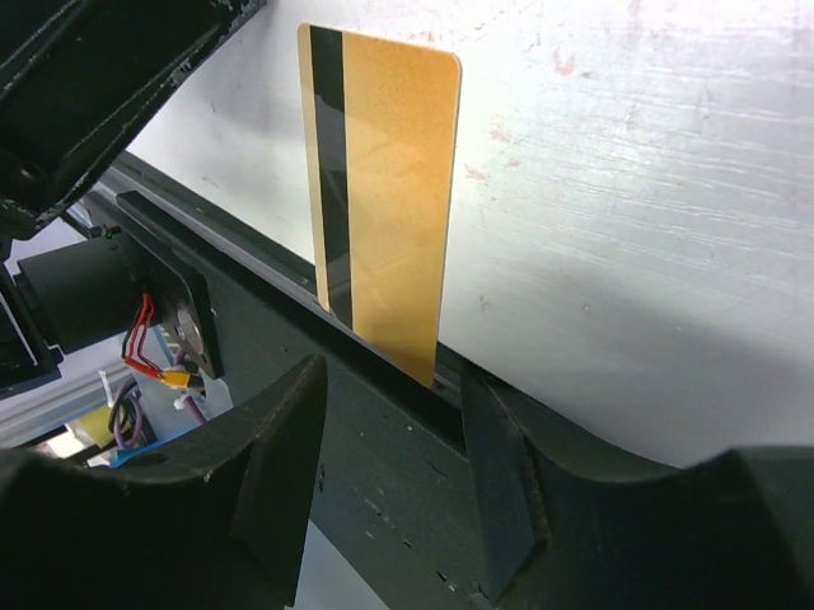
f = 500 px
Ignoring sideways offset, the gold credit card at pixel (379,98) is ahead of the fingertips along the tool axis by 26 millimeters.
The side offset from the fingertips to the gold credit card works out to 3 millimeters left.
